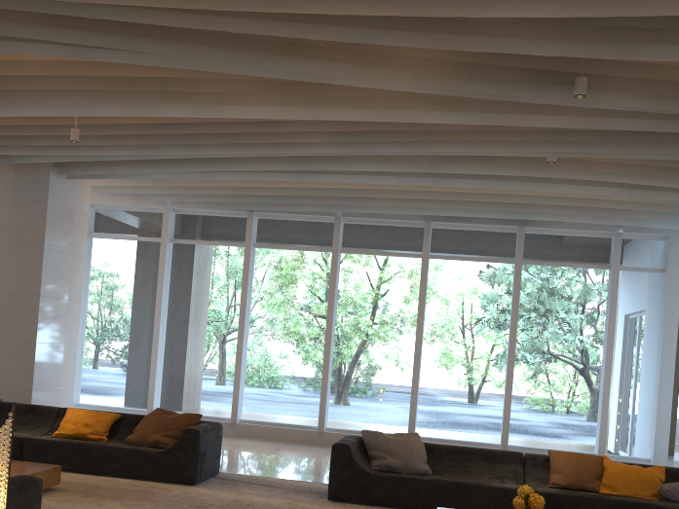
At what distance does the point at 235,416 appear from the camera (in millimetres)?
13222

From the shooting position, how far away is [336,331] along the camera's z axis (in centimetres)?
1338

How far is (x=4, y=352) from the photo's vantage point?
11287 millimetres

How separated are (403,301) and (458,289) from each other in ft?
2.77

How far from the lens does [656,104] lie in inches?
265

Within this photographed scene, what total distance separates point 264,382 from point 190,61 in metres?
7.65

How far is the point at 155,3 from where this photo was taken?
17.8 ft

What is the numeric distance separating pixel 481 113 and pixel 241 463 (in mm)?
5218

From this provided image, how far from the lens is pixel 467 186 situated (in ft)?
33.8

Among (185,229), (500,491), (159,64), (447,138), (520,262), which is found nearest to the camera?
(159,64)

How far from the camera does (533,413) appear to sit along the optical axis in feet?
42.0

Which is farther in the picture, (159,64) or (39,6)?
(159,64)

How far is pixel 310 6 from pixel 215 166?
5296 millimetres

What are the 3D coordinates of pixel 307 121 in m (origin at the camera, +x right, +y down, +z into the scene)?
(-0.33, -1.34, 8.92)

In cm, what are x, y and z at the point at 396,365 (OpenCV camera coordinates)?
(87, 170, 1318)

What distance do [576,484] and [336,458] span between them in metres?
2.33

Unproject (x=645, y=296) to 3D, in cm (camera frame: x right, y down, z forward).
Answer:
(448, 62, 1279)

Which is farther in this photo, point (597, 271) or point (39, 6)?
point (597, 271)

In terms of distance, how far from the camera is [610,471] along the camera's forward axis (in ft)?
27.1

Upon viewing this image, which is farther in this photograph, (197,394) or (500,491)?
(197,394)

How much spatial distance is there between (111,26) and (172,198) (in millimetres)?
7518

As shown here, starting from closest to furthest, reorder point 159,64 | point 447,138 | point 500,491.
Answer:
point 159,64
point 500,491
point 447,138

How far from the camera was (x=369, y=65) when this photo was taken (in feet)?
21.5
